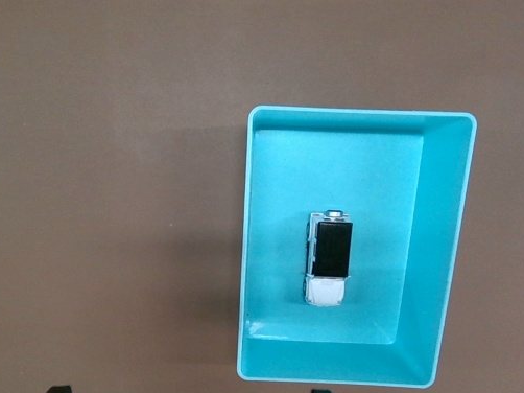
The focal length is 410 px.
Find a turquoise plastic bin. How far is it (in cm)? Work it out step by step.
Pixel: (389, 167)
Edge pixels: (244, 241), (455, 250)
Size in the image = √((455 − 244)² + (250 − 241)²) = 211 px
Actual size ≈ 25.6 cm
Depth = focal length × actual size ÷ size in the image = 410 × 25.6 ÷ 211 = 49.7 cm
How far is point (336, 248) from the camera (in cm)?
50.4
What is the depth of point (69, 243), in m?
0.570
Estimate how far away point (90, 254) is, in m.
0.572
